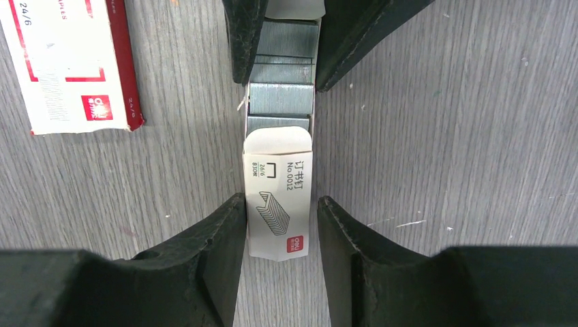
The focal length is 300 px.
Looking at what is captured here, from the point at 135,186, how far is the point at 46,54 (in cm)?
6.4

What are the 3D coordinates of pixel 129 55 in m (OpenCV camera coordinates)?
(-0.065, -0.046, 0.121)

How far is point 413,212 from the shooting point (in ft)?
0.536

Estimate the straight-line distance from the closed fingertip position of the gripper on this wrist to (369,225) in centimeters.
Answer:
5.3

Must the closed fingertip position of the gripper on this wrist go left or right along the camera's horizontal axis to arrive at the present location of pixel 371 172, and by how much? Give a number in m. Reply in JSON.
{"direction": "right", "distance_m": 0.048}

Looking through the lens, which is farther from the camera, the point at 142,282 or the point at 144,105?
the point at 144,105

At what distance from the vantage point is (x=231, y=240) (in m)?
0.109

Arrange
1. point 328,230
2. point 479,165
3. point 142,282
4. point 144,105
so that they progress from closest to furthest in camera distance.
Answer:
point 142,282 → point 328,230 → point 144,105 → point 479,165

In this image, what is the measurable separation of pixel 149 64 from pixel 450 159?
0.154 meters

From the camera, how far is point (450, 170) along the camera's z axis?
0.515 feet

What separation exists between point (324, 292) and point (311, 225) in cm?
4.8

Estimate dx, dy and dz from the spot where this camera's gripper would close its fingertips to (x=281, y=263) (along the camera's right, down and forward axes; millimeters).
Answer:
(1, 36, 17)

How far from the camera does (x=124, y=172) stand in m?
0.140

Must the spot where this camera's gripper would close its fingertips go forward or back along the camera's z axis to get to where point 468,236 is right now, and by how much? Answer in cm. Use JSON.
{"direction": "forward", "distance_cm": 2.3}

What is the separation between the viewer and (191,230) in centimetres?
9.6

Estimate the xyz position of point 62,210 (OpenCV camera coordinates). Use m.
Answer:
(-0.110, 0.022, 0.144)

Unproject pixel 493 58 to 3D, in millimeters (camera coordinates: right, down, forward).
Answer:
(99, -52, 139)

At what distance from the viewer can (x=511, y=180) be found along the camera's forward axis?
163 millimetres

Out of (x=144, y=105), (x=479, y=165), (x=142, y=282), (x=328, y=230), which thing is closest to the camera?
(x=142, y=282)

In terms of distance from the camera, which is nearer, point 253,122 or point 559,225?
point 253,122

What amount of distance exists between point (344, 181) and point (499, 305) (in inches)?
4.86

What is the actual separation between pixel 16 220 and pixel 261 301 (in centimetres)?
13.3

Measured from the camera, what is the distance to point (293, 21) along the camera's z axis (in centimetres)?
11.1

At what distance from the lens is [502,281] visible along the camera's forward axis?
0.032 m

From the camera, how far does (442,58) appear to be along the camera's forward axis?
0.448 feet

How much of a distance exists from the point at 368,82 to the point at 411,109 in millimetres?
26
